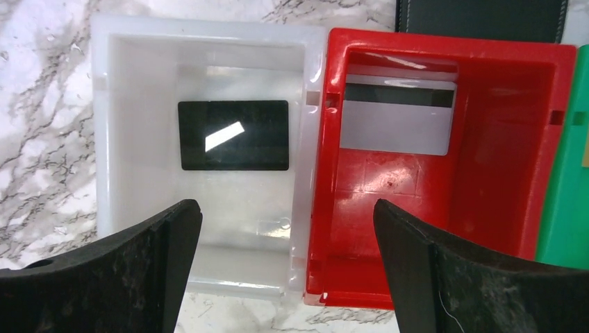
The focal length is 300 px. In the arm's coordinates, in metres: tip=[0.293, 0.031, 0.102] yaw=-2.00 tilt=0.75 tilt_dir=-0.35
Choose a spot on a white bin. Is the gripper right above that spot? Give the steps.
White bin: at (111, 139)
Where the gripper would land: (288, 200)
Gap right in the image ~ -0.096 m
Gap up in the image ~ 0.033 m
Image right, in the arm's axes = (cos(yaw), sin(yaw)) = (cos(-2.00), sin(-2.00)) = (-0.416, -0.909)
Image up, in the arm's axes = (-sin(yaw), cos(yaw)) = (0.909, -0.416)
Move = gap right * image right + gap up * image up = -0.096 * (-0.416, -0.909) + 0.033 * (0.909, -0.416) = (0.070, 0.074) m
Target = tip + move = (0.293, 0.031) + (0.070, 0.074) = (0.363, 0.105) m
Distance to move = sqrt(0.070**2 + 0.074**2) = 0.102 m
Lined up (within 0.02 m)? 0.102 >= 0.02, so no
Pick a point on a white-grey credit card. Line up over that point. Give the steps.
White-grey credit card: at (397, 118)
Where the gripper would land: (288, 200)
Gap right in the image ~ 0.075 m
Gap up in the image ~ 0.046 m
Image right, in the arm's axes = (cos(yaw), sin(yaw)) = (cos(-2.00), sin(-2.00)) = (-0.416, -0.909)
Image up, in the arm's axes = (-sin(yaw), cos(yaw)) = (0.909, -0.416)
Move = gap right * image right + gap up * image up = 0.075 * (-0.416, -0.909) + 0.046 * (0.909, -0.416) = (0.011, -0.087) m
Target = tip + move = (0.293, 0.031) + (0.011, -0.087) = (0.304, -0.056) m
Distance to move = sqrt(0.011**2 + (-0.087)**2) = 0.088 m
Already lined up (within 0.02 m)? 0.088 >= 0.02, so no
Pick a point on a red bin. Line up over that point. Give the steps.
Red bin: at (514, 139)
Where the gripper would land: (288, 200)
Gap right in the image ~ 0.127 m
Gap up in the image ~ 0.032 m
Image right, in the arm's axes = (cos(yaw), sin(yaw)) = (cos(-2.00), sin(-2.00)) = (-0.416, -0.909)
Image up, in the arm's axes = (-sin(yaw), cos(yaw)) = (0.909, -0.416)
Move = gap right * image right + gap up * image up = 0.127 * (-0.416, -0.909) + 0.032 * (0.909, -0.416) = (-0.024, -0.129) m
Target = tip + move = (0.293, 0.031) + (-0.024, -0.129) = (0.269, -0.098) m
Distance to move = sqrt((-0.024)**2 + (-0.129)**2) = 0.131 m
Already lined up (within 0.02 m)? 0.131 >= 0.02, so no
